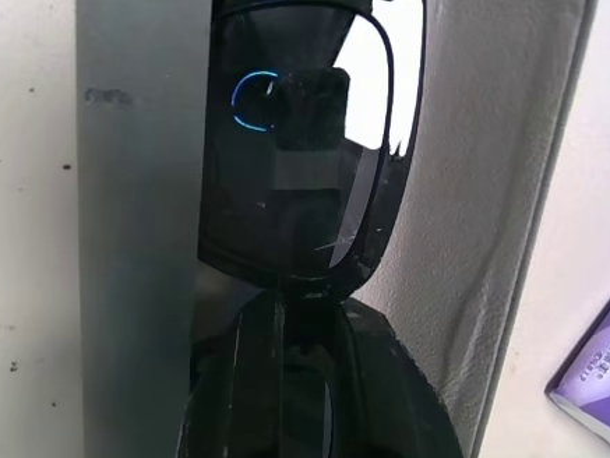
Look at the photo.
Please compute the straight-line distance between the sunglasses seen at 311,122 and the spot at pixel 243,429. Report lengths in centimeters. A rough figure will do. 6
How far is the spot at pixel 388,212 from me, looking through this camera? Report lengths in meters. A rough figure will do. 0.12
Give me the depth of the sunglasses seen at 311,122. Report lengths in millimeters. 109
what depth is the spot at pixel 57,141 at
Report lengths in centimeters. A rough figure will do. 11
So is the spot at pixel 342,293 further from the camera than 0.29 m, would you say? nope
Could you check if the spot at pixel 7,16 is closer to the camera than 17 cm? yep
